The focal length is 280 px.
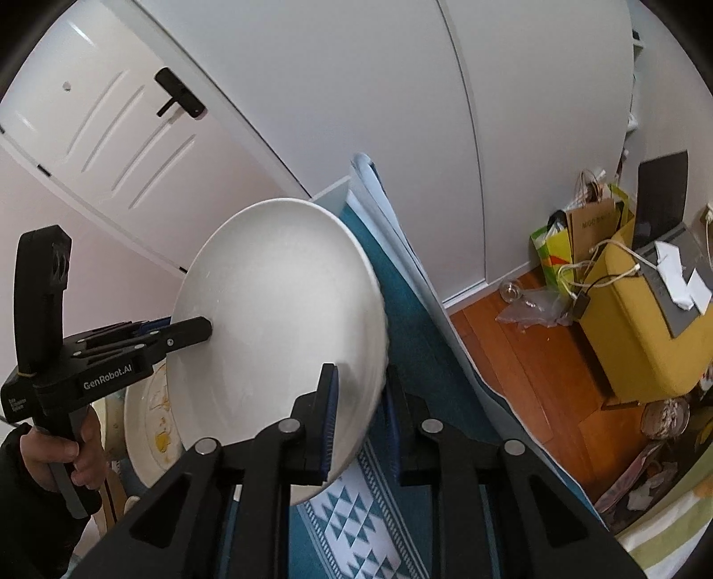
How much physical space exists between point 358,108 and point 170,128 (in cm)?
87.5

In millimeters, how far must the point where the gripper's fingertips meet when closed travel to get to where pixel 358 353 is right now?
13

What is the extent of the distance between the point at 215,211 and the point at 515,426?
4.322ft

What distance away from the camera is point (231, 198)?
1073mm

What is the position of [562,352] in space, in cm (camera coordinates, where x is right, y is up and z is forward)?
(63.0, -16.0, 66.5)

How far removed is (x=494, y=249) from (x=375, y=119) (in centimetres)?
48.9

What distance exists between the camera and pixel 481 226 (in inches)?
22.36

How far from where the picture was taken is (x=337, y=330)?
5.48 inches

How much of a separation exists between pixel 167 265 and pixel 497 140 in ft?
4.971

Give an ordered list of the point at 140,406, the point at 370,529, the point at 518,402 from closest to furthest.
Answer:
the point at 370,529 → the point at 140,406 → the point at 518,402

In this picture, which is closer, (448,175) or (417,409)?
(417,409)

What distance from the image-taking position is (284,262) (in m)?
0.163

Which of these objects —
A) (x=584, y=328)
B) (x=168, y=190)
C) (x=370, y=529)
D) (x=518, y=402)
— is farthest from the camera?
(x=168, y=190)

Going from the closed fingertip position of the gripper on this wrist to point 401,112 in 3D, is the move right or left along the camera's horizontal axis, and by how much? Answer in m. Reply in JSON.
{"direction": "right", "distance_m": 0.059}

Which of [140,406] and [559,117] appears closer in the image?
[140,406]

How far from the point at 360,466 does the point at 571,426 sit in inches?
32.48

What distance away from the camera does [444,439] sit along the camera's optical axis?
0.069 meters

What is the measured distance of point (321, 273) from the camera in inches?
5.85

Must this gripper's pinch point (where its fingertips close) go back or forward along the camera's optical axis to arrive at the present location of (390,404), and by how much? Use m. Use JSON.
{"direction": "back", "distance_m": 0.039}

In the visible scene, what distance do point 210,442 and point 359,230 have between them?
0.170 meters

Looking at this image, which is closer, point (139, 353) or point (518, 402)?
point (139, 353)

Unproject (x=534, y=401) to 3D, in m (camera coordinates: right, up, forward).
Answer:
(0.526, -0.299, 0.660)

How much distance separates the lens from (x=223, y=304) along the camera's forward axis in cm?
18.5

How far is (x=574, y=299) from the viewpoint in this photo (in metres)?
0.551

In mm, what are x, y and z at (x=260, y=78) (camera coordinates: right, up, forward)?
(-114, 261, 228)

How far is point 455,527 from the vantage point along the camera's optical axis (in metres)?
0.040

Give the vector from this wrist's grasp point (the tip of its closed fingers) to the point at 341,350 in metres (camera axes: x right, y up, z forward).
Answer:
(-0.010, 0.012, 0.006)
